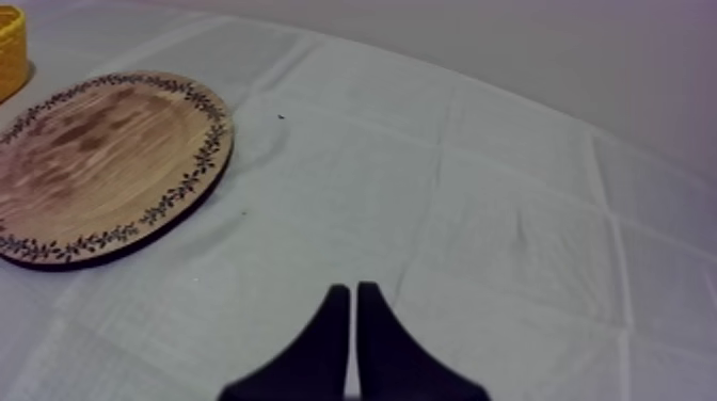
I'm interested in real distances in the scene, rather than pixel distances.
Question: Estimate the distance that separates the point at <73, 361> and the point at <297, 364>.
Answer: 238 mm.

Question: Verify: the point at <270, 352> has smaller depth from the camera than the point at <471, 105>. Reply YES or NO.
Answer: YES.

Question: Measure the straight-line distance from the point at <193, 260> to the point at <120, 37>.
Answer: 421 mm.

